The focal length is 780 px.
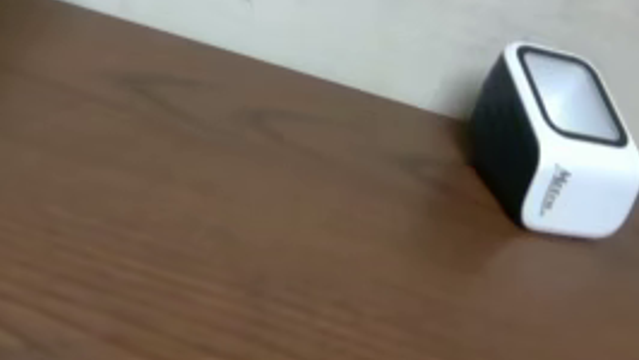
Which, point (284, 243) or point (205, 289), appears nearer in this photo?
point (205, 289)

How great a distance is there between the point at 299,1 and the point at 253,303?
0.974 ft

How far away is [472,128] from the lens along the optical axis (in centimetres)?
60.0

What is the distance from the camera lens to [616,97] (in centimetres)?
65.2

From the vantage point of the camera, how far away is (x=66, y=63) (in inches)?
19.70

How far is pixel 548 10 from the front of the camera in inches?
24.02

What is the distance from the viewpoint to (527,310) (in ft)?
1.478

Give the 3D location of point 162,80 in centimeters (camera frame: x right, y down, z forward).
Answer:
(-10.9, -6.8, 52.8)

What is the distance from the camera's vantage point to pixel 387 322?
1.300ft

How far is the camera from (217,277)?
378 mm

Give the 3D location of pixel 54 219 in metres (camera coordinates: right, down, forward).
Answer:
(-0.129, 0.019, 0.369)

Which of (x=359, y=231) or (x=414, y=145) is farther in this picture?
(x=414, y=145)

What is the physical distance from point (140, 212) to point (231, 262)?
5.5 cm

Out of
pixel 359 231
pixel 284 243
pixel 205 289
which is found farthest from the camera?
pixel 359 231

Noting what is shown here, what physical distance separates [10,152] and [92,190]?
4.9 centimetres

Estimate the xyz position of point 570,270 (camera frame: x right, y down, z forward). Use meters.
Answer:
(0.157, 0.057, 0.508)

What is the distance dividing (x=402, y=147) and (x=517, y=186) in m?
0.087

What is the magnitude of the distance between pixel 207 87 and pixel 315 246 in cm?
16.7

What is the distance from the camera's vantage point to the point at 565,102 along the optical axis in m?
0.541

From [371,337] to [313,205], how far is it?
0.105 metres

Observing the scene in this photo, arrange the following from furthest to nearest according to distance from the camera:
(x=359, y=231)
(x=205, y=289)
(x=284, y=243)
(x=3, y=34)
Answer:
(x=3, y=34)
(x=359, y=231)
(x=284, y=243)
(x=205, y=289)

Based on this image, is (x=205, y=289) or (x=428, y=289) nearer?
(x=205, y=289)

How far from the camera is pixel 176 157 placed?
0.456 meters
